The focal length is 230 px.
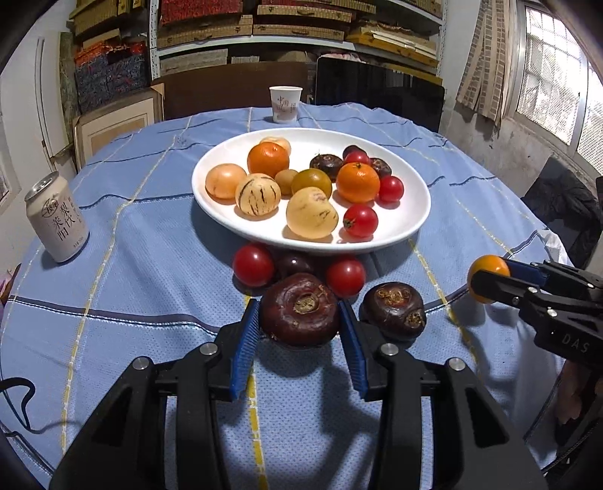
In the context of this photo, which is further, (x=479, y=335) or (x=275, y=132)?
(x=275, y=132)

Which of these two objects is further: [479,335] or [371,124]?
[371,124]

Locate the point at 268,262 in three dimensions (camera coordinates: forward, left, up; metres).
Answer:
(0.154, 0.020, -0.009)

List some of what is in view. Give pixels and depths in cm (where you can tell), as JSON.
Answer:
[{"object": "paper cup", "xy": [285, 104], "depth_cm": 42.8}, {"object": "dark brown round fruit", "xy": [300, 320], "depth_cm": 10.4}, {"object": "drink can", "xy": [57, 219]}, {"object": "white oval plate", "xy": [415, 222], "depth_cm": 18.0}, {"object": "dark plum", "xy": [296, 264], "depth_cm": 15.0}]

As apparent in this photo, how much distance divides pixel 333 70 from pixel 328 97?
17.0 centimetres

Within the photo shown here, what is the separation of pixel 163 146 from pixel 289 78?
1042 millimetres

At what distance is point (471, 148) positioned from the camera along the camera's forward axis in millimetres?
1180

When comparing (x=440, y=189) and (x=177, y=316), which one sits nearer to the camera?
(x=177, y=316)

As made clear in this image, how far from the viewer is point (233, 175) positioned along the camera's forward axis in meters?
0.207

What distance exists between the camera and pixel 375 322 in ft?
0.449

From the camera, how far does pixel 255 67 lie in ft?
3.172

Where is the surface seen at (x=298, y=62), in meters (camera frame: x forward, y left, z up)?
(0.997, -0.003, 1.045)

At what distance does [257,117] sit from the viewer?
0.492 m

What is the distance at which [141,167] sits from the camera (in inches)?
11.97

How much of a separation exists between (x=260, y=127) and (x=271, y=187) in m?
0.324

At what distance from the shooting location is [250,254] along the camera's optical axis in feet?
0.505

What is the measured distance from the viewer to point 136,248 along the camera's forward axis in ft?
0.573

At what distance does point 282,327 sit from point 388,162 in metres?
0.267
